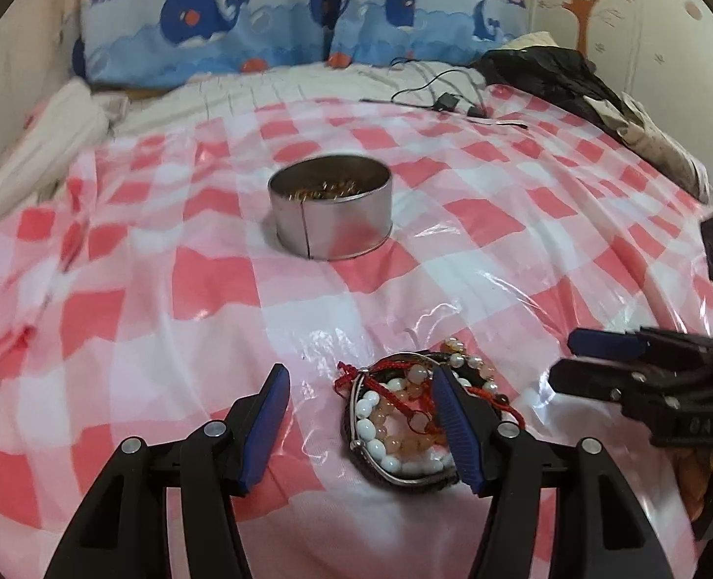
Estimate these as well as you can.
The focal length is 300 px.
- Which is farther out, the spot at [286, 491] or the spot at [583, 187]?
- the spot at [583, 187]
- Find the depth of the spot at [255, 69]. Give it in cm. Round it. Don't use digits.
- seventy-four centimetres
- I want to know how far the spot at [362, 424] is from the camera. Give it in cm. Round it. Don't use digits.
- twelve centimetres
